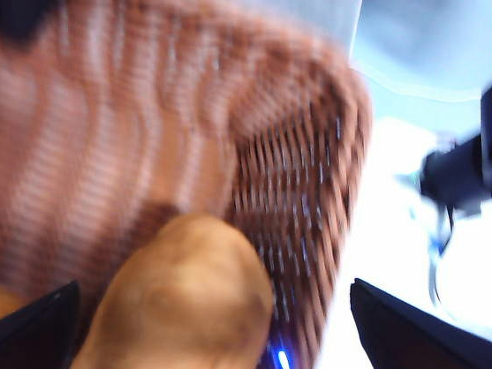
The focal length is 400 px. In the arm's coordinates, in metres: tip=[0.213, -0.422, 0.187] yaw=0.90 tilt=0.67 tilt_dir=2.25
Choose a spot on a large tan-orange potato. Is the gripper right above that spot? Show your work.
Large tan-orange potato: pixel (178, 327)
Going straight down, the gripper lands at: (208, 297)
Gap right in the picture ≈ -0.011 m
Gap up in the picture ≈ -0.011 m
Picture right, in the arm's axes = (cos(yaw), sin(yaw)) = (cos(0.90), sin(0.90)) = (0.622, 0.783)
Picture up, in the arm's axes = (-sin(yaw), cos(yaw)) = (-0.783, 0.622)
Move = gap right × picture right + gap up × picture up = -0.011 × (0.622, 0.783) + (-0.011) × (-0.783, 0.622) = (0.002, -0.015) m
Target = tip + move = (0.213, -0.422) + (0.002, -0.015) = (0.215, -0.437) m
Distance to move = √(0.002² + (-0.015)²) = 0.015 m
Lined up (within 0.02 m)? 0.015 < 0.02, so yes
